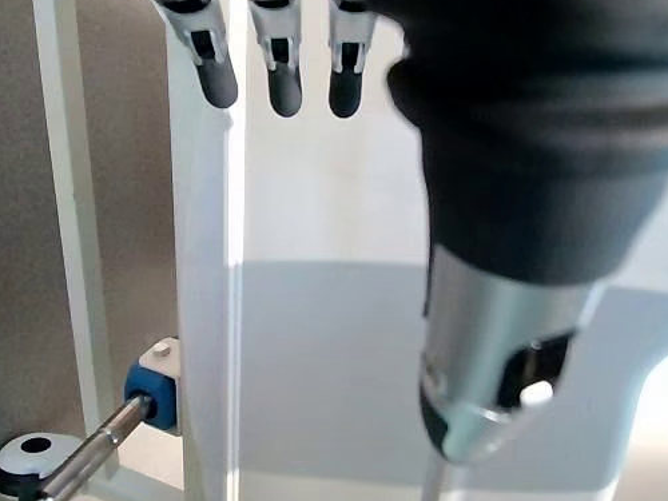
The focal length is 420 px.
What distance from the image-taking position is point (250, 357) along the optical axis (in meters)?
0.236

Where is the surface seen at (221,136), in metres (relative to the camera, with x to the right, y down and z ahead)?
(-0.056, -0.057, 0.208)

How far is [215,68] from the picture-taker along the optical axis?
148 millimetres

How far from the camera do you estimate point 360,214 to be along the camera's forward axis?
0.200 meters

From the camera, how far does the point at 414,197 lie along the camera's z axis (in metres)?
0.192

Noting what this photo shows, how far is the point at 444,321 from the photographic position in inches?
3.09

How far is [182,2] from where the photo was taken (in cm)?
10.8

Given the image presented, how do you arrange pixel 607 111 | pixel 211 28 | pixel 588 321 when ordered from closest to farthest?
pixel 607 111, pixel 211 28, pixel 588 321

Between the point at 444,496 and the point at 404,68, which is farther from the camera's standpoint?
the point at 444,496

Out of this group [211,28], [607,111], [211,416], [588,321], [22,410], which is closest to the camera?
[607,111]

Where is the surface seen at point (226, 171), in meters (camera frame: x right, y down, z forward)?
(-0.054, -0.040, 0.208)

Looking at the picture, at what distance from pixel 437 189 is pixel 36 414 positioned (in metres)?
0.734

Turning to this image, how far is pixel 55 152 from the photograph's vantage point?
1.414ft

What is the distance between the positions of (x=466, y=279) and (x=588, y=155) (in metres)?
0.026

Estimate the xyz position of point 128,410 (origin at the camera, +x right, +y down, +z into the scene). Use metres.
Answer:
(-0.156, 0.122, 0.318)

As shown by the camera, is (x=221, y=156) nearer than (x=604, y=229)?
No

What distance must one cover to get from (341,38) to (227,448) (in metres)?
0.236

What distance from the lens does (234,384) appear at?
0.243m

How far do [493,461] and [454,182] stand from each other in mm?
194

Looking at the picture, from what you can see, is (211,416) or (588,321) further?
(211,416)

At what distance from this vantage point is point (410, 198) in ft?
0.631
